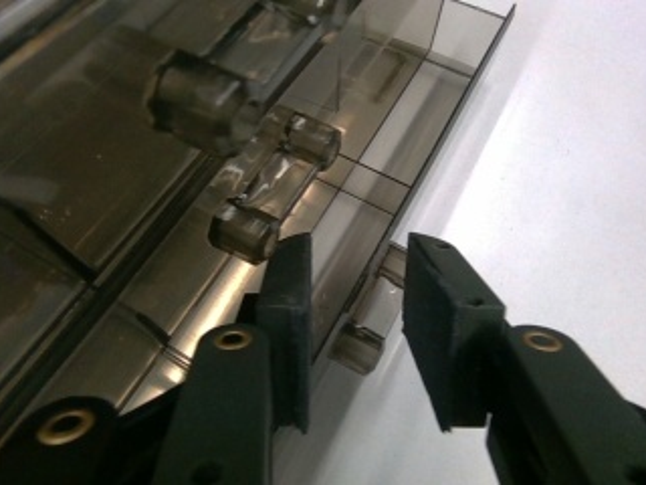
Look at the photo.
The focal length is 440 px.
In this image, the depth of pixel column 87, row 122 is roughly 2 inches.
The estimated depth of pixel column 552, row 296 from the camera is 5 inches.
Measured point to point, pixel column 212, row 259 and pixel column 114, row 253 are 1 inch apart.
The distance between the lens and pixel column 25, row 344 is 2 inches.
